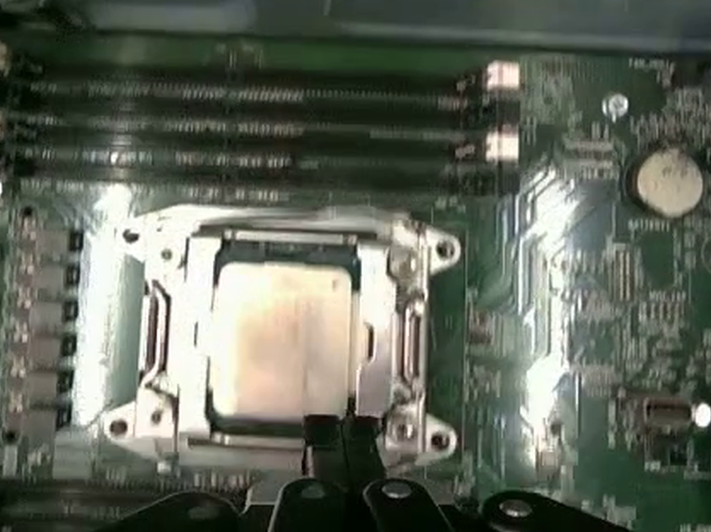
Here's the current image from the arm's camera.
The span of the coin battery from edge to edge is 2 centimeters.
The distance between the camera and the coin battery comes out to 20 centimeters.
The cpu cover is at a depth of 20 centimeters.
